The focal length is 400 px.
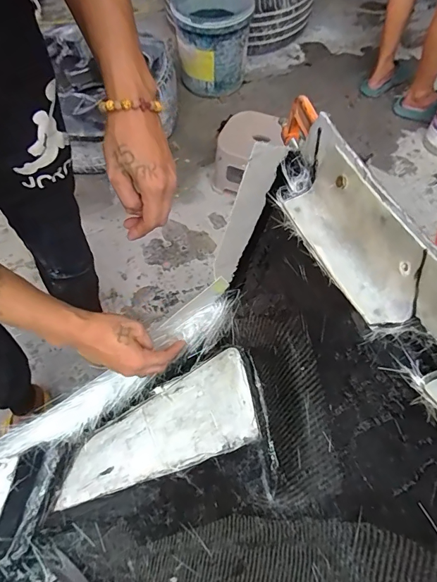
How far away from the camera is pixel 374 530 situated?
0.372 metres

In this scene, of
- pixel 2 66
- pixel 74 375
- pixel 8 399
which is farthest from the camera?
pixel 74 375

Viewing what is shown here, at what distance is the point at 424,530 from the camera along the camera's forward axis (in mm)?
325

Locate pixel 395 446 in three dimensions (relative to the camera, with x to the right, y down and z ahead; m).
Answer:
(0.152, 0.134, 0.342)

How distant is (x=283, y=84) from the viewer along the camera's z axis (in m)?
1.726

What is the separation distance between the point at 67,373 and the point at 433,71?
157.5cm

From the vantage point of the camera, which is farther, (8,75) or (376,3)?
(376,3)

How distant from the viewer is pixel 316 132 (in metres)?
0.352

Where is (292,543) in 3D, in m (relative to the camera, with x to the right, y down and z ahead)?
(0.081, 0.276, 0.430)

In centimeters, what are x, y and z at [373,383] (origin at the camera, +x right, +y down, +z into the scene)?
(13.8, 8.3, 35.6)

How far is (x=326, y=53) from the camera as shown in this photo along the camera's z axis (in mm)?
1823

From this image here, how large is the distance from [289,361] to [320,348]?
48 mm

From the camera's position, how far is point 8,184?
580 millimetres

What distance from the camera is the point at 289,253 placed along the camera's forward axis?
43.1 centimetres

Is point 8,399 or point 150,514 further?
point 8,399

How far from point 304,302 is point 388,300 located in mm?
137

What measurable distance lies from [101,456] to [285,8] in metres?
1.831

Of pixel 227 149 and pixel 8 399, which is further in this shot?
pixel 227 149

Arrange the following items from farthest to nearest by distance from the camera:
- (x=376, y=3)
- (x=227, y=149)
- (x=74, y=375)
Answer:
(x=376, y=3), (x=227, y=149), (x=74, y=375)

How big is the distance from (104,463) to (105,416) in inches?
3.88

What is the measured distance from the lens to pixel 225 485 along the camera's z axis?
480mm

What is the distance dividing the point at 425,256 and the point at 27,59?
541 millimetres

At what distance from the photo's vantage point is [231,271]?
51.2 centimetres
